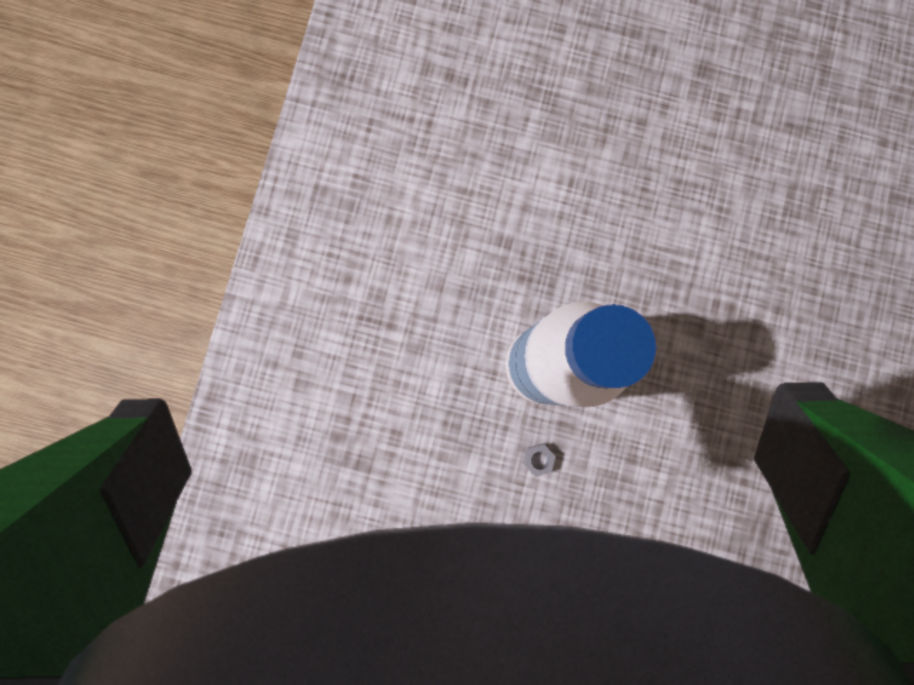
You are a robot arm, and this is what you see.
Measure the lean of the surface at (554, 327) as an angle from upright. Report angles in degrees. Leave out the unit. 19
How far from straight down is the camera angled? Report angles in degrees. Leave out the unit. 5
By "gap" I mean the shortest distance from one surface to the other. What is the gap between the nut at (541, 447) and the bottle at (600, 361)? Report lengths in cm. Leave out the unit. 2.3
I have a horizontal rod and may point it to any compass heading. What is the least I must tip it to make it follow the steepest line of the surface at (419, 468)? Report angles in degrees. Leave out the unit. 0
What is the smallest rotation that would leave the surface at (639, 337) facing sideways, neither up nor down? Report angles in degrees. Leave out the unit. 90
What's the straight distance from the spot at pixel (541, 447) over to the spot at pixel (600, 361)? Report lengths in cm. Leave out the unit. 13.6
